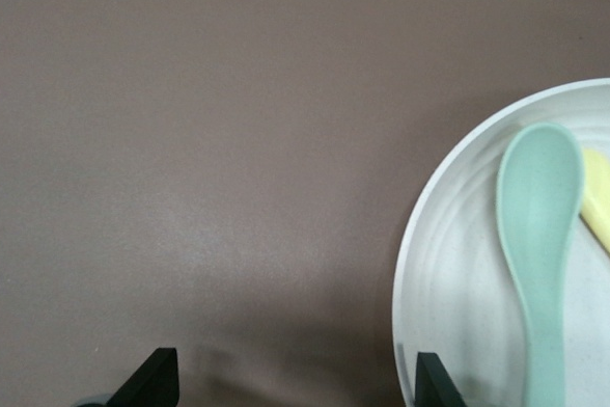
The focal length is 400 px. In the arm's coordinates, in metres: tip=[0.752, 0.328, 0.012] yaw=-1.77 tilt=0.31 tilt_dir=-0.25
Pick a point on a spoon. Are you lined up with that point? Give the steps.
Spoon: at (541, 173)
Where the gripper would land: (298, 370)
Gap right in the picture ≈ 0.111 m
Gap up in the picture ≈ 0.083 m
Picture right, in the arm's axes = (cos(yaw), sin(yaw)) = (cos(-1.77), sin(-1.77)) = (-0.198, -0.980)
Picture up, in the arm's axes = (-sin(yaw), cos(yaw)) = (0.980, -0.198)
Move = gap right · picture right + gap up · picture up = 0.111 · (-0.198, -0.980) + 0.083 · (0.980, -0.198) = (0.059, -0.125) m
Goal = tip + move = (0.752, 0.328) + (0.059, -0.125) = (0.811, 0.203) m
Length of the move = √(0.059² + (-0.125)²) = 0.138 m
Lined up (within 0.02 m)? 0.138 ≥ 0.02, so no
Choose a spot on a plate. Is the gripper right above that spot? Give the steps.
Plate: at (455, 305)
Where the gripper would land: (298, 370)
Gap right in the picture ≈ 0.072 m
Gap up in the picture ≈ 0.027 m
Picture right, in the arm's axes = (cos(yaw), sin(yaw)) = (cos(-1.77), sin(-1.77)) = (-0.198, -0.980)
Picture up, in the arm's axes = (-sin(yaw), cos(yaw)) = (0.980, -0.198)
Move = gap right · picture right + gap up · picture up = 0.072 · (-0.198, -0.980) + 0.027 · (0.980, -0.198) = (0.012, -0.076) m
Goal = tip + move = (0.752, 0.328) + (0.012, -0.076) = (0.764, 0.252) m
Length of the move = √(0.012² + (-0.076)²) = 0.077 m
Lined up (within 0.02 m)? 0.077 ≥ 0.02, so no
